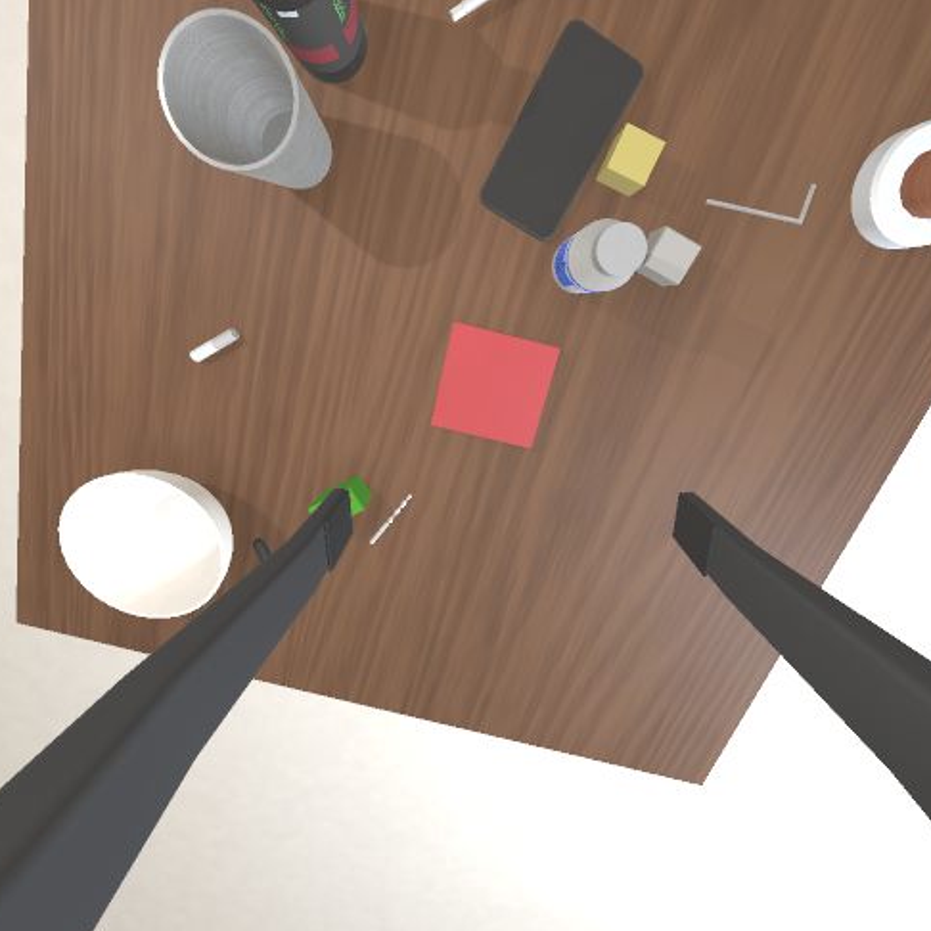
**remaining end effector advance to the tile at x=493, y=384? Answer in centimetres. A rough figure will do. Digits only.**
25

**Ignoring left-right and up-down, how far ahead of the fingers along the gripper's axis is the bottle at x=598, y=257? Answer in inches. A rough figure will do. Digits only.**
6

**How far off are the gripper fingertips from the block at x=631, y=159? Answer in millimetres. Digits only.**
297

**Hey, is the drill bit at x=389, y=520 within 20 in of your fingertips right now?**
Yes

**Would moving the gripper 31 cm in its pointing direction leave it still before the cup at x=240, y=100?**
No

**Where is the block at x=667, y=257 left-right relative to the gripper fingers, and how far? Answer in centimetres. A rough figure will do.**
right by 13

